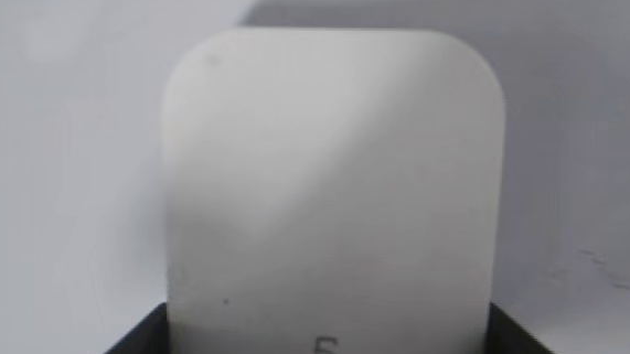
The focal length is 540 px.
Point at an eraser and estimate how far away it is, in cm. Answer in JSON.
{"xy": [332, 222], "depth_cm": 9.4}
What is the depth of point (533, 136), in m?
0.124
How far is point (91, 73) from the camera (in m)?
0.137
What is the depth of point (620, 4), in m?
0.115
